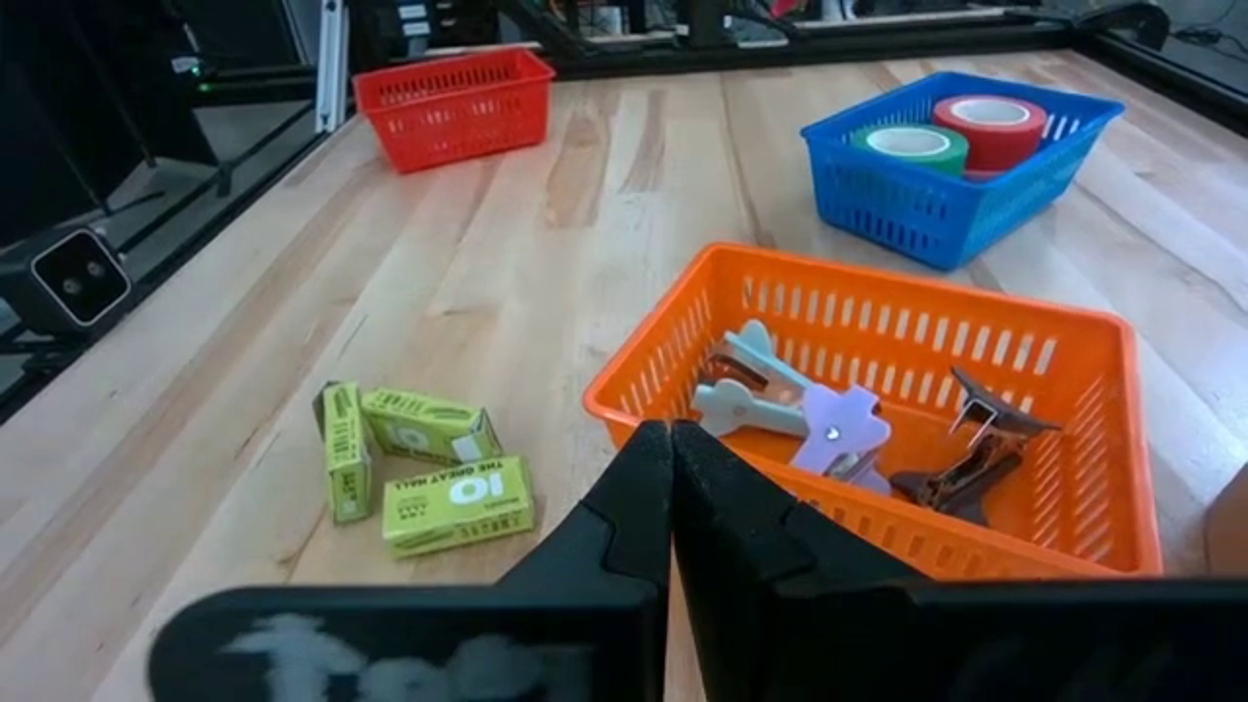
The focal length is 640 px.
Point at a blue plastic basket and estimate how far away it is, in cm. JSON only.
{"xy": [960, 186], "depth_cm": 30.5}
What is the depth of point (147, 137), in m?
2.982
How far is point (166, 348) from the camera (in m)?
0.345
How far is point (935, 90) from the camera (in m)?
0.420
